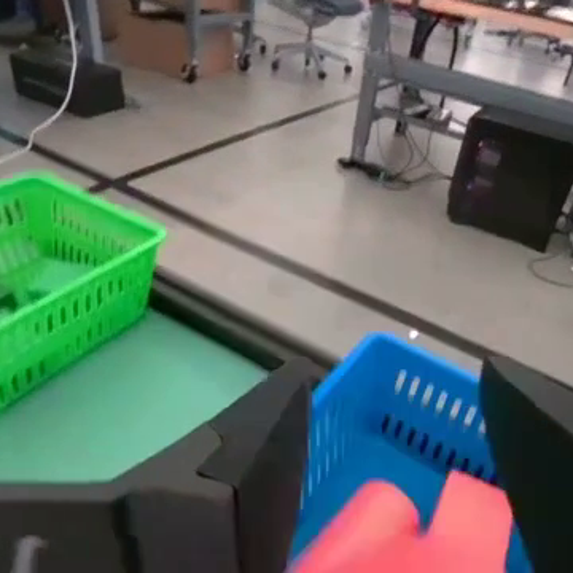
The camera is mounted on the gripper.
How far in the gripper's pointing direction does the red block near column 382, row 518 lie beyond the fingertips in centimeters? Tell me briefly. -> Estimated 5.0 cm.
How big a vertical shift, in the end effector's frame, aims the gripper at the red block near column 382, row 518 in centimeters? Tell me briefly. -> 8.7 cm down.
